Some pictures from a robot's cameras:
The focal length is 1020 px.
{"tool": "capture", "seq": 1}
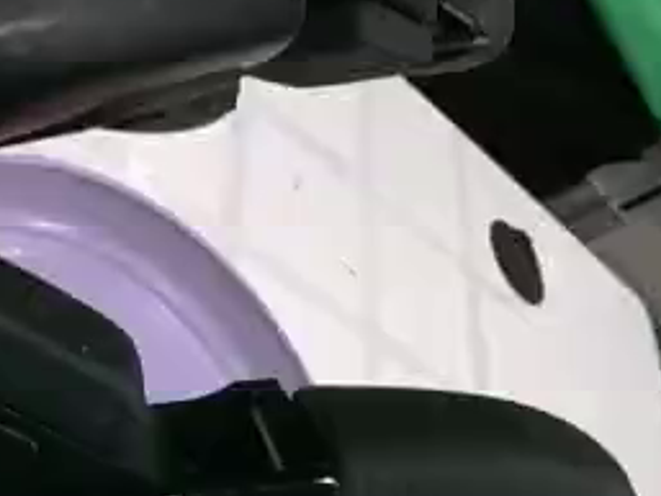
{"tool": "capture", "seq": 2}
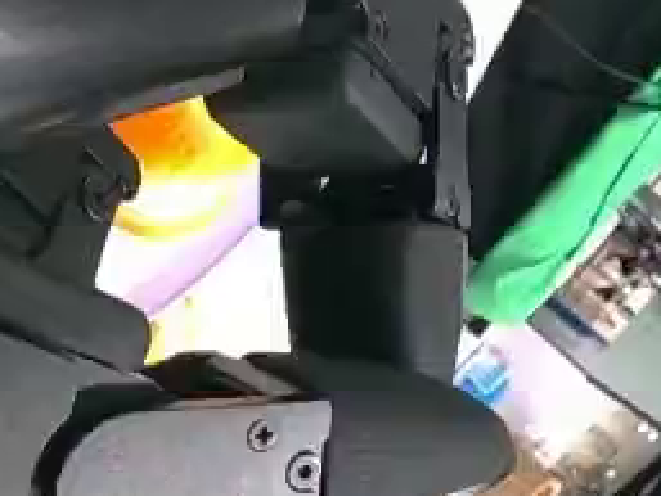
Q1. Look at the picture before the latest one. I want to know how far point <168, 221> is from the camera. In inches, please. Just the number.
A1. 13.3

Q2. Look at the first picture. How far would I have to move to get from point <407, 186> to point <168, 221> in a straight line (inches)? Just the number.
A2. 9.8

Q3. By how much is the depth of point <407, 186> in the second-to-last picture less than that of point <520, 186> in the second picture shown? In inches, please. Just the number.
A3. 18.6

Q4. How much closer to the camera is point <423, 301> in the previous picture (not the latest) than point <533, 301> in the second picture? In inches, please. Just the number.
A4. 23.8

